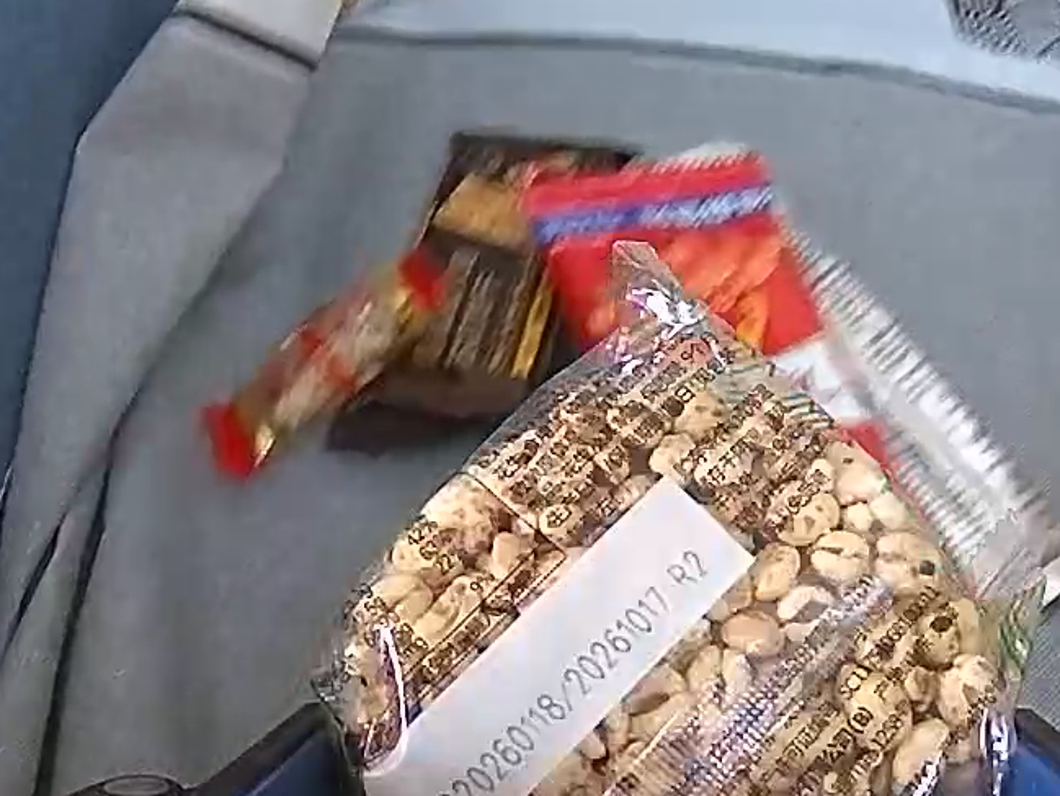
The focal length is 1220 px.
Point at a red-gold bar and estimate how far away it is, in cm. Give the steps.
Pixel: (329, 368)
Edges: (212, 451), (438, 270)
Size in the image = √((438 − 212)² + (451 − 270)²) = 290 px
Real size ≈ 7.2 cm
Distance from the camera = focal length × real size / size in the image = 1220 × 7.2 / 290 = 30.3 cm
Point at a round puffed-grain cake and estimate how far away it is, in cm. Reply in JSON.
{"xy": [678, 664], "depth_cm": 12.7}
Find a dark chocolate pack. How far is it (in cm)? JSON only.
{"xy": [484, 295], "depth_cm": 30.3}
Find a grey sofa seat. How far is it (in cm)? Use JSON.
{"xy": [190, 621], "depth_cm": 25.3}
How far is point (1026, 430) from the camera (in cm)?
31.3
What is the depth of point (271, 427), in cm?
28.2
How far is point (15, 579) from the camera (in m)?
0.230
